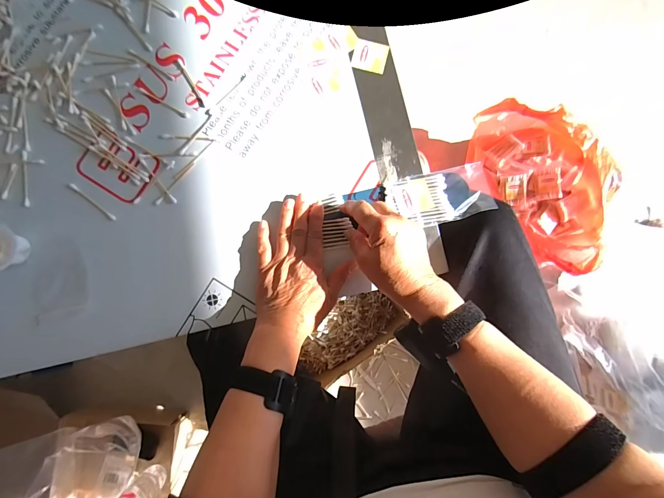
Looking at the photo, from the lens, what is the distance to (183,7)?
415mm

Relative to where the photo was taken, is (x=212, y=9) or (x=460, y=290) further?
(x=212, y=9)

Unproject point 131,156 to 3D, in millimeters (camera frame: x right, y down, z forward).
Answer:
(-254, -117, 398)

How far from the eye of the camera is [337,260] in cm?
39.9

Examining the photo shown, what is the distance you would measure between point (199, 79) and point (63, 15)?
20.2cm

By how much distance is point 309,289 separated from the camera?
1.162 feet

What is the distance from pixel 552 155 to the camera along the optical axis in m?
0.785

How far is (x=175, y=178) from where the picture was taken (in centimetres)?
39.6

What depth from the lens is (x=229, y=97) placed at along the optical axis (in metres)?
0.407

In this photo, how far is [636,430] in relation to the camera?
581 millimetres

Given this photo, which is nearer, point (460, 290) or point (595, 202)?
point (460, 290)

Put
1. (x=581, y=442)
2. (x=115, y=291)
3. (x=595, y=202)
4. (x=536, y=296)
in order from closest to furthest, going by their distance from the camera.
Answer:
(x=581, y=442) → (x=536, y=296) → (x=115, y=291) → (x=595, y=202)

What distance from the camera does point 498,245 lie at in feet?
1.181

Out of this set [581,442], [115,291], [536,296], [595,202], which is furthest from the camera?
[595,202]

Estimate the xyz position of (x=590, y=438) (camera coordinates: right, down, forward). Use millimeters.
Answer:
(180, 132, 218)

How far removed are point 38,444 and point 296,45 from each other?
1.014 m

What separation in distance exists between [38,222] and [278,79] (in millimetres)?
351

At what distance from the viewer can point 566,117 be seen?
0.663 meters

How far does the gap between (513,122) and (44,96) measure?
0.906 m

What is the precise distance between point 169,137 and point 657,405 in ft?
2.956

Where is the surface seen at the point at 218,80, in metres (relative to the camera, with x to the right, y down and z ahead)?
(-0.148, -0.220, 0.410)

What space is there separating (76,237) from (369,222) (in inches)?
14.19
